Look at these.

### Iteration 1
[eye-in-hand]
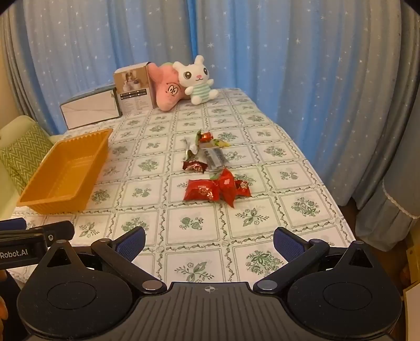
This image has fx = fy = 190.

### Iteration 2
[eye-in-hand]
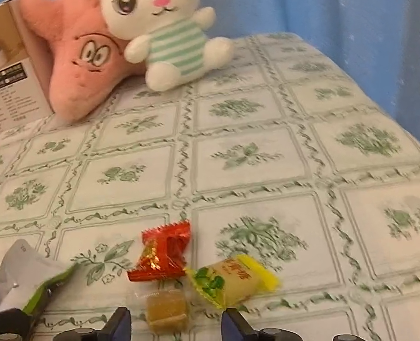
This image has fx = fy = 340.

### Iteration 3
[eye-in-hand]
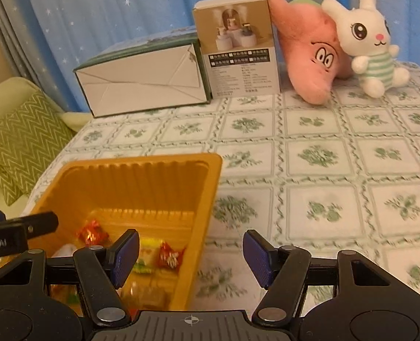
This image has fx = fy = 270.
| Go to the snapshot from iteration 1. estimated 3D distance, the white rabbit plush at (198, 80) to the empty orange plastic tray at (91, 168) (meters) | 0.489 |
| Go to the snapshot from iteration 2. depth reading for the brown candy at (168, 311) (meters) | 0.162 |
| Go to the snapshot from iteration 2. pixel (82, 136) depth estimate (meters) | 0.362 |
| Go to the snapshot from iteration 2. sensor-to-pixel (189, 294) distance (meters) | 0.180 |
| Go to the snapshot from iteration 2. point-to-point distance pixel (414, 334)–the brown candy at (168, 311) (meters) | 0.128 |
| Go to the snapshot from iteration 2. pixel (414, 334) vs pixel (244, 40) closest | pixel (414, 334) |
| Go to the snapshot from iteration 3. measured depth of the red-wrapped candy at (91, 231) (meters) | 0.298 |
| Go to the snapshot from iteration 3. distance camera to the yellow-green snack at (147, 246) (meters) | 0.280 |
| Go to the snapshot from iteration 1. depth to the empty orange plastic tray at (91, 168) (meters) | 0.363 |
